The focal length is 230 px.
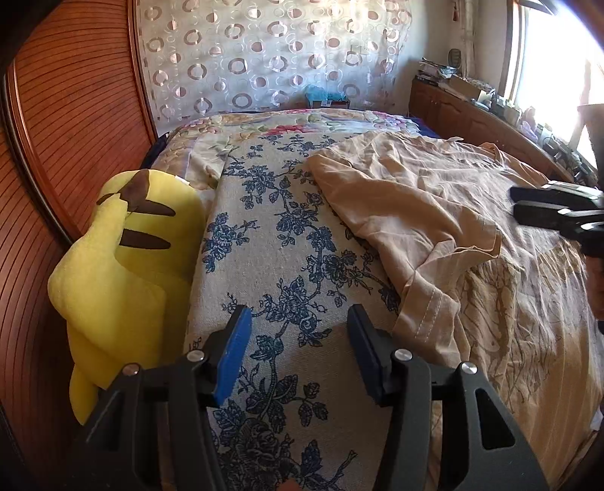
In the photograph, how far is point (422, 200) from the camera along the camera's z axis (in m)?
0.160

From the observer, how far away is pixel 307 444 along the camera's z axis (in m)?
0.080

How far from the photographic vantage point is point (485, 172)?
0.802ft

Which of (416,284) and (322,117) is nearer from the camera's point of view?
(416,284)

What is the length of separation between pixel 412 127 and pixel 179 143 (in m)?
1.234

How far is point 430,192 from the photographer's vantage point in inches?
7.44

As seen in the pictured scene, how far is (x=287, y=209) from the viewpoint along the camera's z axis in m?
0.182

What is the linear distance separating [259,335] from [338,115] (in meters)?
1.263

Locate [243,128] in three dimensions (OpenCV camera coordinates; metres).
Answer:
(-0.269, -0.583, 0.972)

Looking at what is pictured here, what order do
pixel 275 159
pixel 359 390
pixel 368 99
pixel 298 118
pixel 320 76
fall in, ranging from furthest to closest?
pixel 368 99, pixel 320 76, pixel 298 118, pixel 275 159, pixel 359 390

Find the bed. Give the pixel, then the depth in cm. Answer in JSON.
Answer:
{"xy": [286, 212], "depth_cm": 17.9}

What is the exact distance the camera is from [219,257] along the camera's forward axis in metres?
0.150

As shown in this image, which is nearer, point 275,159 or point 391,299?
point 391,299

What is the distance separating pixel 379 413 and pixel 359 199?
0.149 meters

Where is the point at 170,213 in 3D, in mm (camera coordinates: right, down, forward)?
(-212, -61, 334)

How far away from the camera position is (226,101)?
1.537m

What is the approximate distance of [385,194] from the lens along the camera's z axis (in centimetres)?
16.9

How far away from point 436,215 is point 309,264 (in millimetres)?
107
